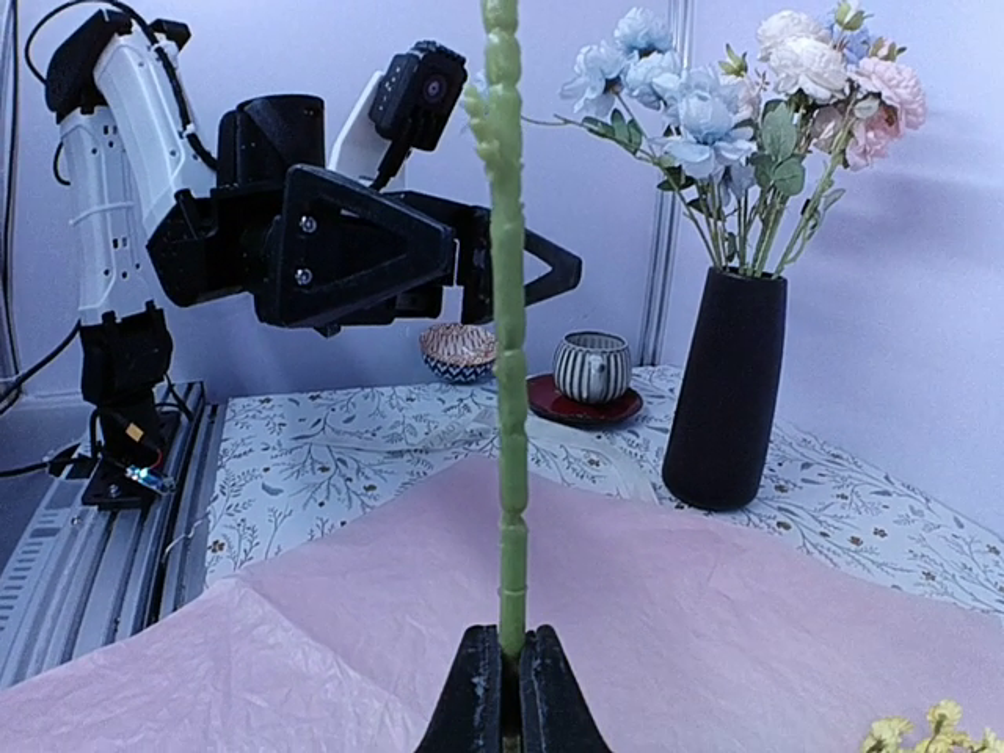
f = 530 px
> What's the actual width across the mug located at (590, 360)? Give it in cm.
9.6 centimetres
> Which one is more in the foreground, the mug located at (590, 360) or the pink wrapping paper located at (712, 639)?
the pink wrapping paper
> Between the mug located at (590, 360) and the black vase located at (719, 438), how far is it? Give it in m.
0.222 metres
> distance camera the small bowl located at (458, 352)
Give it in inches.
29.1 inches
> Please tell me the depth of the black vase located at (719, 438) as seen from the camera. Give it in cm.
43.3 centimetres
